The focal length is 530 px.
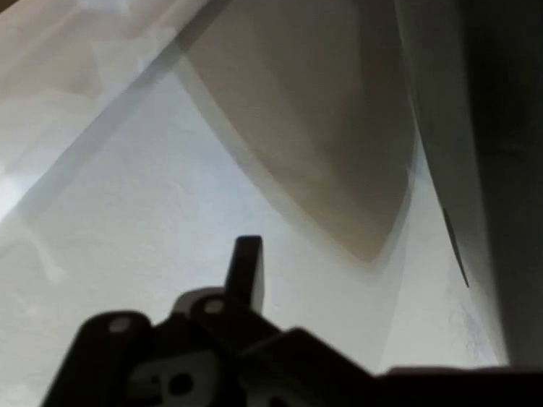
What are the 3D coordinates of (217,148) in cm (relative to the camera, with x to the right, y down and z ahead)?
(-3.4, -3.5, 34.1)

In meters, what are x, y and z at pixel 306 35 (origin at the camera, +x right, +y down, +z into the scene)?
(0.029, -0.135, 0.423)

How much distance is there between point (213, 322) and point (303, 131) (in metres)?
0.31

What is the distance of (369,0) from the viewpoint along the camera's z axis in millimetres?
494

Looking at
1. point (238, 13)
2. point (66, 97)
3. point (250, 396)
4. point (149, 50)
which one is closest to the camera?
point (250, 396)

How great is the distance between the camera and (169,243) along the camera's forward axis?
30.8cm

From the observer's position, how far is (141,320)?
0.360 feet

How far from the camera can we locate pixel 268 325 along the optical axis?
0.353 ft

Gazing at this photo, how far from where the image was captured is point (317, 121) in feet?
1.39

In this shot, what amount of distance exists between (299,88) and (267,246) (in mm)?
128

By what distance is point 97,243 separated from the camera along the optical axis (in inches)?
10.84

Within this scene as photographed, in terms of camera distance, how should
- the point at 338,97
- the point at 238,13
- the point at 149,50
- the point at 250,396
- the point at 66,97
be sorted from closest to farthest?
the point at 250,396 < the point at 66,97 < the point at 149,50 < the point at 238,13 < the point at 338,97

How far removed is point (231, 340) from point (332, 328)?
322 millimetres

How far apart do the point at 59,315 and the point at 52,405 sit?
183mm

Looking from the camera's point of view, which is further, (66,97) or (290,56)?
(290,56)

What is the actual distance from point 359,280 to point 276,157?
0.450 feet

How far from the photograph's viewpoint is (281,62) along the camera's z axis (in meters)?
0.40

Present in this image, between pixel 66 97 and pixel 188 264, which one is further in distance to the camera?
pixel 188 264

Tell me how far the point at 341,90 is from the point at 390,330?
0.716ft

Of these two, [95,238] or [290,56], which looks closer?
[95,238]

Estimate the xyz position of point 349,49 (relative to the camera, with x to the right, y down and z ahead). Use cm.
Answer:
(6.9, -13.6, 46.4)

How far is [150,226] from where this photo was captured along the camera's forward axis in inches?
11.78

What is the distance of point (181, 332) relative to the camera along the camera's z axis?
0.375 feet
